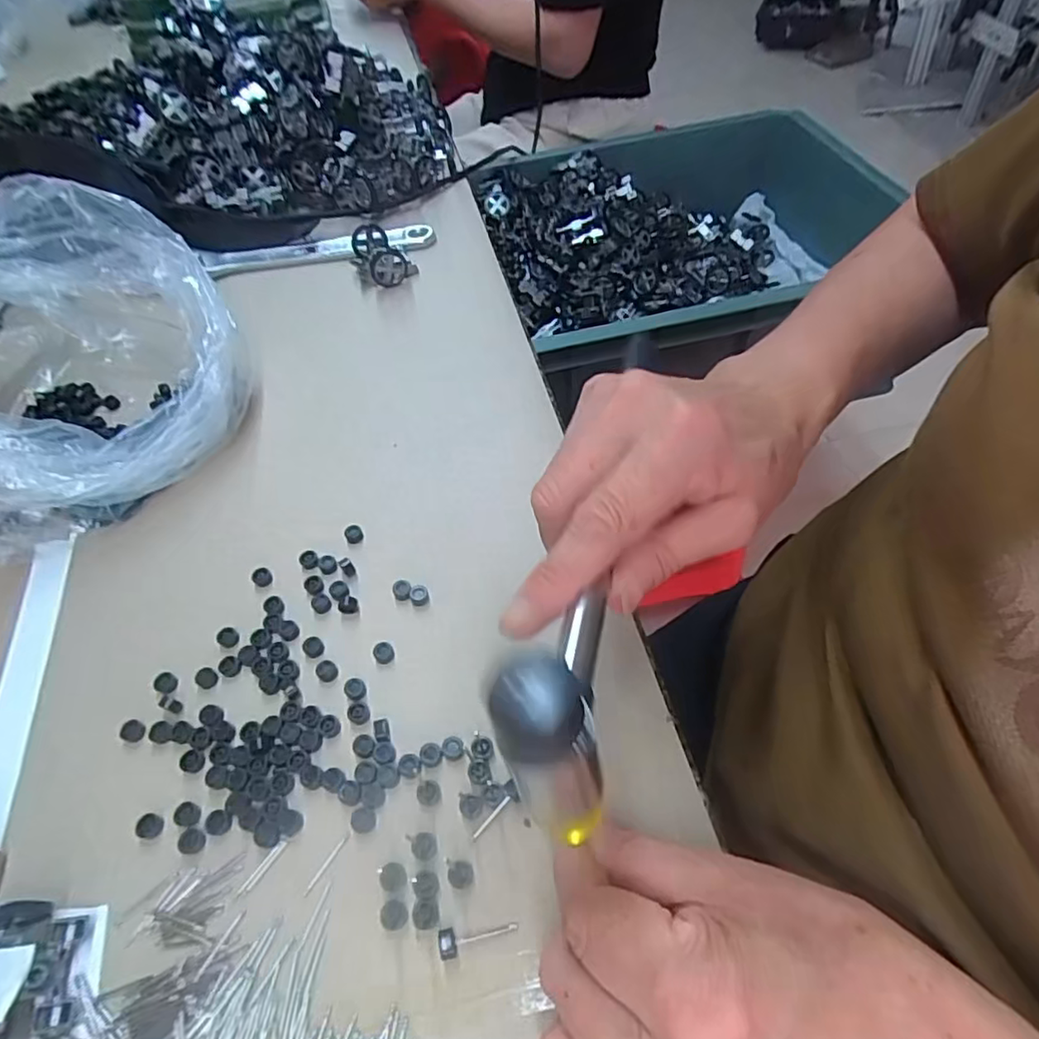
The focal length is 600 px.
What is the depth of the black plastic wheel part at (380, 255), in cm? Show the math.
Endpoints: (353, 232), (400, 285)
True span ≈ 5.3 cm
Span in pixels = √((400 - 353)² + (285 - 232)²) = 71 px
Depth = focal length × true span / span in pixels = 600 × 5.3 / 71 = 44.8 cm
